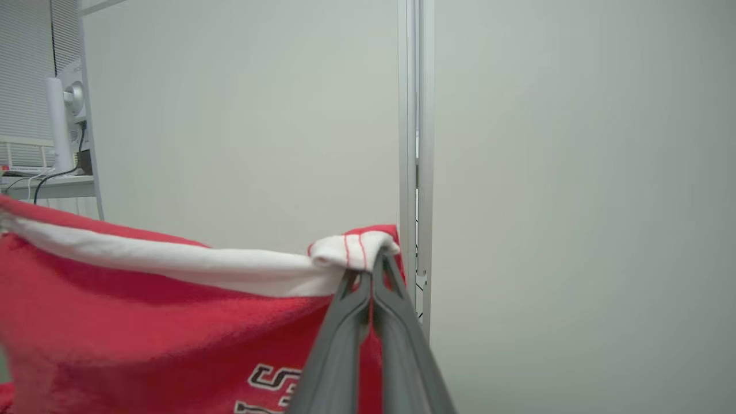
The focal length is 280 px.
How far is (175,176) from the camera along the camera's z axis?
2.619 feet

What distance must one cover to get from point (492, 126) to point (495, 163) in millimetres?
74

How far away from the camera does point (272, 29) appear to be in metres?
0.66

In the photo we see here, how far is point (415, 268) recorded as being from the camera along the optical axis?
0.65 meters

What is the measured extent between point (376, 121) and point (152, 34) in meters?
0.70

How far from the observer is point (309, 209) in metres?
0.70

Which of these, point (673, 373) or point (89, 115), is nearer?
point (673, 373)

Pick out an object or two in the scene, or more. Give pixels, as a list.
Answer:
- garment (144, 321)

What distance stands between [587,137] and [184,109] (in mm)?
956

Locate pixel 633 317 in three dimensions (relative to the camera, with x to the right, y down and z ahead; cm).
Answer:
(52.1, 17.3, 53.4)

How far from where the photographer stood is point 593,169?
0.53m

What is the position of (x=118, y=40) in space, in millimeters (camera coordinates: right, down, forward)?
(-731, -554, 797)

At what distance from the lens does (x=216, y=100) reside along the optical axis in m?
0.73

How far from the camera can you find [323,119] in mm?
659

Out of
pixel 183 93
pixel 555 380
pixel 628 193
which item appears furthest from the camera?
pixel 183 93

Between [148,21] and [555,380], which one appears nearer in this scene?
[555,380]

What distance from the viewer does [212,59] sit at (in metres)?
0.72

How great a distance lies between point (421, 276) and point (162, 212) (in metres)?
0.77
